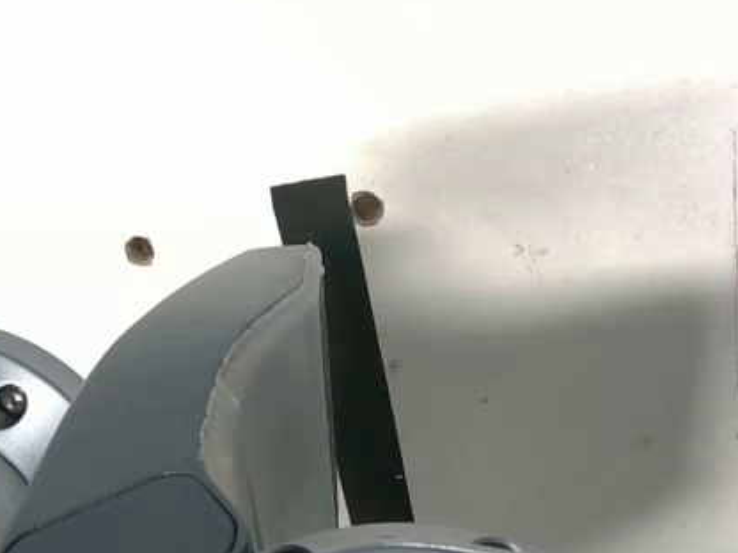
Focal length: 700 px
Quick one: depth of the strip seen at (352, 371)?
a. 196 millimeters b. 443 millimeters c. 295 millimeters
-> a. 196 millimeters
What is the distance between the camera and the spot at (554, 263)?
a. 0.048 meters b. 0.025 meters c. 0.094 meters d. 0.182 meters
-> d. 0.182 meters
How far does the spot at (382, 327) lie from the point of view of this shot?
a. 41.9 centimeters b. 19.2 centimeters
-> b. 19.2 centimeters
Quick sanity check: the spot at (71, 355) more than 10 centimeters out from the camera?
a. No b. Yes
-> b. Yes
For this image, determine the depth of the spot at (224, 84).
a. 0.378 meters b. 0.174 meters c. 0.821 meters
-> b. 0.174 meters
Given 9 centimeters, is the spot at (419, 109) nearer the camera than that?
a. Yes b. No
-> b. No
